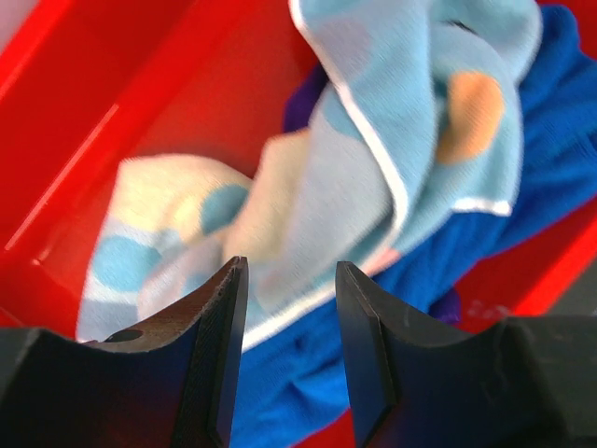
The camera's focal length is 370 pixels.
[INFO] gripper advance to level with the patterned towel seen at <411, 140>: 0.06 metres
[INFO] the patterned towel seen at <411, 140> left/right of gripper: Right
